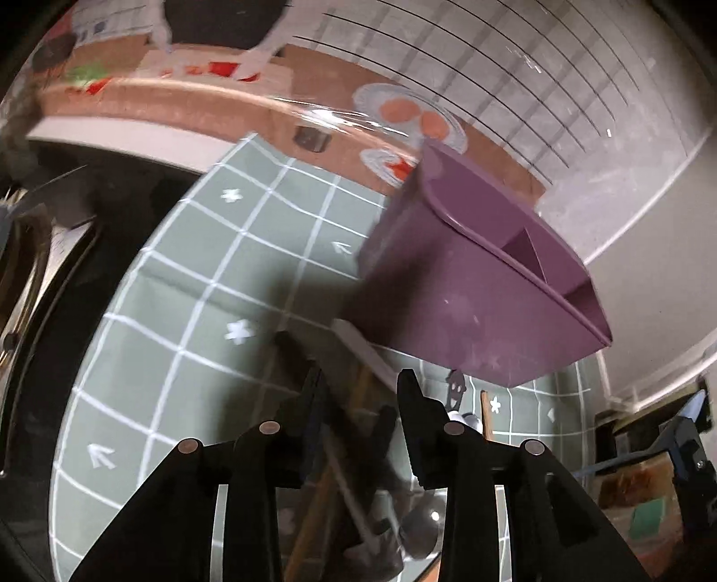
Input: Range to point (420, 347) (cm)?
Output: 16.9 cm
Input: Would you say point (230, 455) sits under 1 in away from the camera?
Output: nope
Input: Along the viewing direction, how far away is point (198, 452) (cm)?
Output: 6.1 cm
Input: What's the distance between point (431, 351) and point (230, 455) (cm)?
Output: 13.5 cm
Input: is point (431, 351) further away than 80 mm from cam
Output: yep
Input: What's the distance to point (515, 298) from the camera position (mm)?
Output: 122 mm
